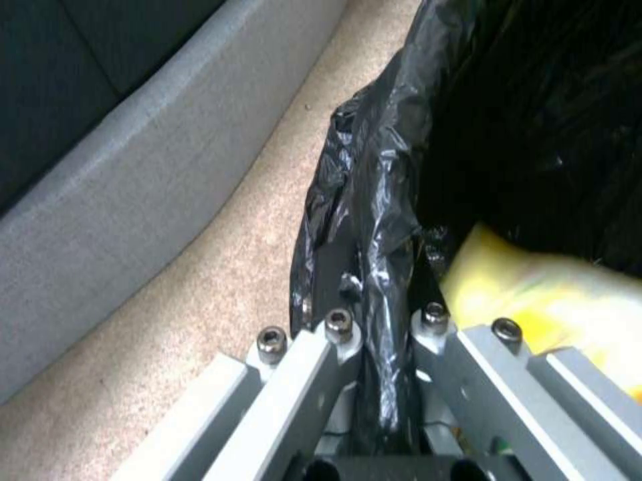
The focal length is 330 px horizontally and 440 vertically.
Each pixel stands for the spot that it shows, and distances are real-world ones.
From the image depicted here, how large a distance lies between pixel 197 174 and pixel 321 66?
0.318 meters

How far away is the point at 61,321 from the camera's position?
0.427 metres

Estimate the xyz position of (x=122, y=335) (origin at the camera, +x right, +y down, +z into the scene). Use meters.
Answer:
(-0.283, 0.099, 0.459)

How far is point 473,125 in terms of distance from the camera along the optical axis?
16.2cm

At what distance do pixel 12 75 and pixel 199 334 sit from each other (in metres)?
0.280

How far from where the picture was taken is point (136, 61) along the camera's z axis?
358 millimetres

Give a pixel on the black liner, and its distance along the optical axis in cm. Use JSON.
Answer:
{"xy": [521, 101], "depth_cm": 16.2}

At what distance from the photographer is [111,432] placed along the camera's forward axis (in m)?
0.401

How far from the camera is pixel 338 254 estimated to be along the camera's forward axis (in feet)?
0.388

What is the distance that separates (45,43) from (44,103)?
4.2 centimetres

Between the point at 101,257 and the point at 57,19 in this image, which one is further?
the point at 101,257

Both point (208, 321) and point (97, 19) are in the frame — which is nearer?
point (97, 19)

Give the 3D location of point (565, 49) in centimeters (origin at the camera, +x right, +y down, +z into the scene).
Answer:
(11.7, -6.9, 15.2)

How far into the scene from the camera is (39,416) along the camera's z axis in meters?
0.426

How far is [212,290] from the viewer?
46.6 cm

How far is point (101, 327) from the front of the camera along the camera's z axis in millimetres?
471

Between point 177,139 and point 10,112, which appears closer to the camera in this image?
point 10,112

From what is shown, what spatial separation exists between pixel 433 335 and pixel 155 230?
45.0 cm

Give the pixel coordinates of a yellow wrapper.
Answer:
(548, 300)
